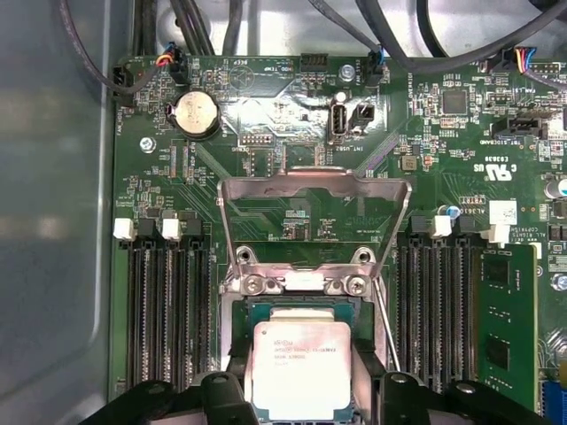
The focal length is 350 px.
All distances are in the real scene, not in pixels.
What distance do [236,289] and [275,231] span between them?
0.104ft

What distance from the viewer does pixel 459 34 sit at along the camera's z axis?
182 mm

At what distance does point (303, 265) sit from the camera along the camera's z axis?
0.536 ft

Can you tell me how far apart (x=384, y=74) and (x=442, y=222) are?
0.249 feet

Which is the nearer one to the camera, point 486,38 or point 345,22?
point 345,22

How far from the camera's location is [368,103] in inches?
6.59

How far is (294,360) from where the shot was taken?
15.1cm

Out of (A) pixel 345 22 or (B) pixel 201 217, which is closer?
(A) pixel 345 22

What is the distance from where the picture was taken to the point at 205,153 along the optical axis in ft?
0.55

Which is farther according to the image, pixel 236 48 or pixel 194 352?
pixel 236 48

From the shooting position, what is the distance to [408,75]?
0.551 feet

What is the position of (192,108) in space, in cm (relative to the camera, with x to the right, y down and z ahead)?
(-4.1, -5.0, 16.2)

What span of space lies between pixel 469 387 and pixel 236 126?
0.450 ft

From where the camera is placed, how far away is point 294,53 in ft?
0.60

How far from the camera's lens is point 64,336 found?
0.439 ft

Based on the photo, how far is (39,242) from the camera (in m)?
0.12

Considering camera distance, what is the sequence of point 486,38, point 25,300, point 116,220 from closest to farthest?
1. point 25,300
2. point 116,220
3. point 486,38

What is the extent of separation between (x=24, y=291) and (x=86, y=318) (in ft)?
0.14

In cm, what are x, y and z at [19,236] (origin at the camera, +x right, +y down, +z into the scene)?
(-8.3, 0.6, 11.0)

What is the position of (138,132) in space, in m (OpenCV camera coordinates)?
(-0.068, -0.040, 0.166)

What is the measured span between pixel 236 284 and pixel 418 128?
0.11m

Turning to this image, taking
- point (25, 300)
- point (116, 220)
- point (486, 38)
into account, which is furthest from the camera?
point (486, 38)

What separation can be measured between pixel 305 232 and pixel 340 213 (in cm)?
1.9
